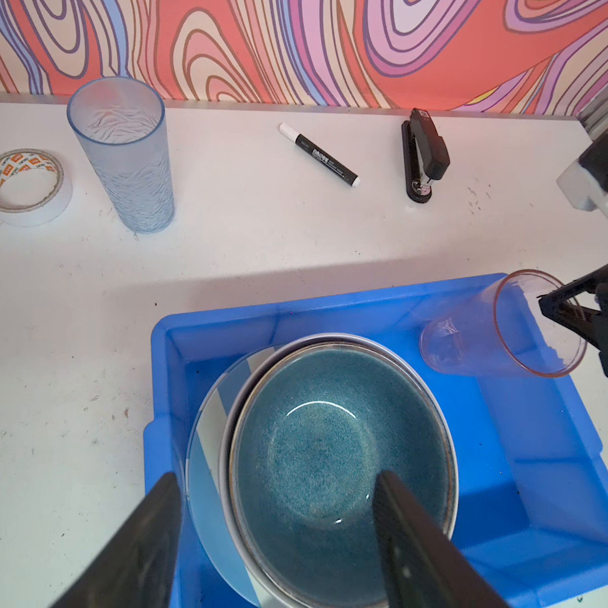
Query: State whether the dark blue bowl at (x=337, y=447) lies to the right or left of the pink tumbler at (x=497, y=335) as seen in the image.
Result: left
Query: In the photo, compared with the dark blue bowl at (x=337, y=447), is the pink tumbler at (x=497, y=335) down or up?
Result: up
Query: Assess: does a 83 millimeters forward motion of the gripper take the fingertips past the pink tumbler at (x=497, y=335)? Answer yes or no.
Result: no
